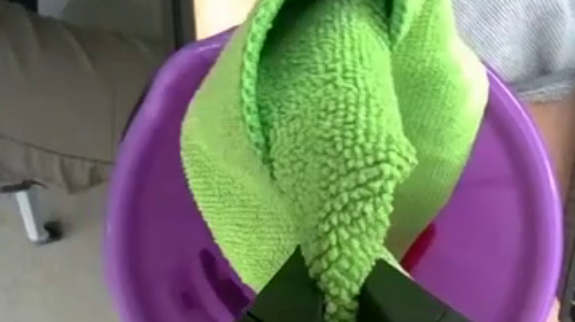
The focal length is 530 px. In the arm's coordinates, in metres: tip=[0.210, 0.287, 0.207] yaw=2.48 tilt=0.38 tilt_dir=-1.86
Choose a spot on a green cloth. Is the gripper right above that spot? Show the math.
Green cloth: at (330, 124)
Spot straight below the gripper: (360, 212)
Offset right in the picture: about -0.001 m
Offset up in the picture: about 0.029 m
Picture right, in the arm's axes = (cos(yaw), sin(yaw)) = (cos(2.48), sin(2.48)) = (-0.789, 0.614)
Picture up, in the arm's axes = (-sin(yaw), cos(yaw)) = (-0.614, -0.789)
Move = offset right * picture right + offset up * picture up = -0.001 * (-0.789, 0.614) + 0.029 * (-0.614, -0.789) = (-0.017, -0.023) m
Target = tip + move = (0.210, 0.287) + (-0.017, -0.023) = (0.193, 0.264) m
Length of the move = sqrt((-0.017)^2 + (-0.023)^2) = 0.029 m
Lined up (within 0.02 m)? 0.029 >= 0.02, so no
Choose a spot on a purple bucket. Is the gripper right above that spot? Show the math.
Purple bucket: at (488, 266)
Spot straight below the gripper: (360, 212)
Offset right in the picture: about 0.052 m
Offset up in the picture: about -0.014 m
Picture right, in the arm's axes = (cos(yaw), sin(yaw)) = (cos(2.48), sin(2.48)) = (-0.789, 0.614)
Picture up, in the arm's axes = (-sin(yaw), cos(yaw)) = (-0.614, -0.789)
Move = offset right * picture right + offset up * picture up = 0.052 * (-0.789, 0.614) + (-0.014) * (-0.614, -0.789) = (-0.032, 0.043) m
Target = tip + move = (0.210, 0.287) + (-0.032, 0.043) = (0.178, 0.330) m
Length of the move = sqrt((-0.032)^2 + 0.043^2) = 0.054 m
Lined up (within 0.02 m)? 0.054 >= 0.02, so no
